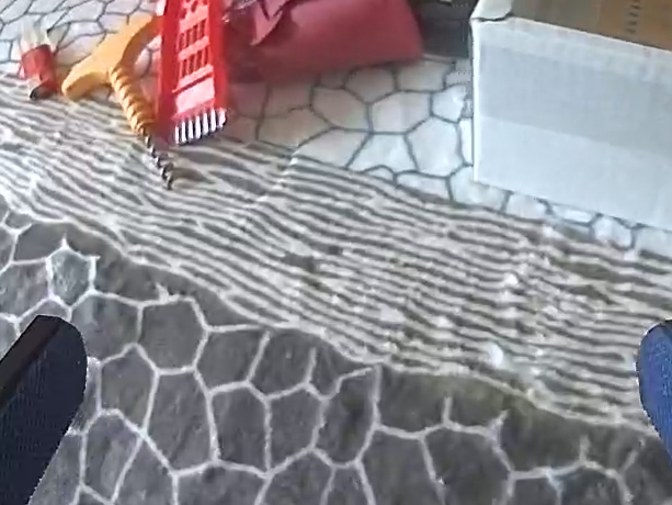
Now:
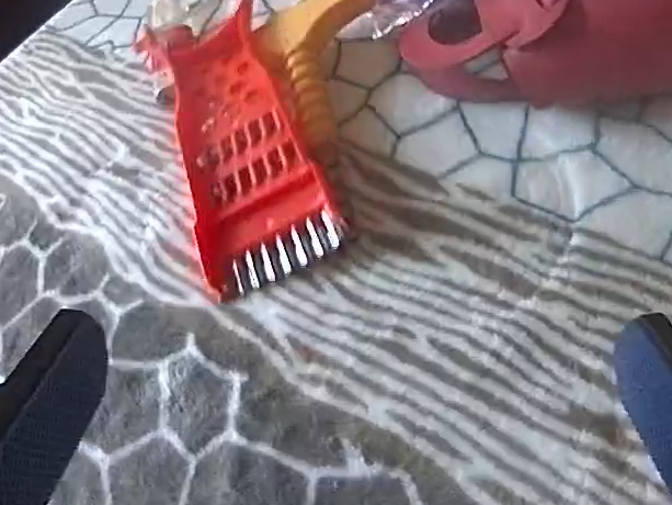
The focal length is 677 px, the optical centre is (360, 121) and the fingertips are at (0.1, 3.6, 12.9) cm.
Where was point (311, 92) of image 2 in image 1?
[129, 90]
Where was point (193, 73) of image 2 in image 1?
[53, 78]
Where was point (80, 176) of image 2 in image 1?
out of view
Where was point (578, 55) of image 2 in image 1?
[294, 48]
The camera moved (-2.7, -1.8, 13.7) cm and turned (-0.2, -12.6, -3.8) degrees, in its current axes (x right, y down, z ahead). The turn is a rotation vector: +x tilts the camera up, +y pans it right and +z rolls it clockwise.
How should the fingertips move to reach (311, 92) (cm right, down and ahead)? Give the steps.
Same point in image 1: (129, 90)
Lens distortion: too large to triangulate
Depth ≈ 25.3 cm
Right of the camera = (x - centre x) * depth / focal length = (311 - 360) * 25.3 / 677 = -1.8 cm
Down from the camera = (y - centre y) * depth / focal length = (92 - 121) * 25.3 / 677 = -1.1 cm
From the fingertips = (right, down, depth) - fingertips = (-1.8, -1.1, 25.3) - (0.1, 3.6, 12.9) = (-1.9, -4.7, 12.4) cm
Between the fingers? no
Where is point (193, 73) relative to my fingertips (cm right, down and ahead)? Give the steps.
Same point in image 1: (53, 78)
Lens distortion: too large to triangulate
Depth ≈ 28.8 cm
Right of the camera ≈ -7.3 cm
Down from the camera ≈ -2.1 cm
From the fingertips = (right, down, depth) - fingertips = (-7.3, -2.1, 28.8) - (0.1, 3.6, 12.9) = (-7.4, -5.7, 15.9) cm
Between the fingers? no
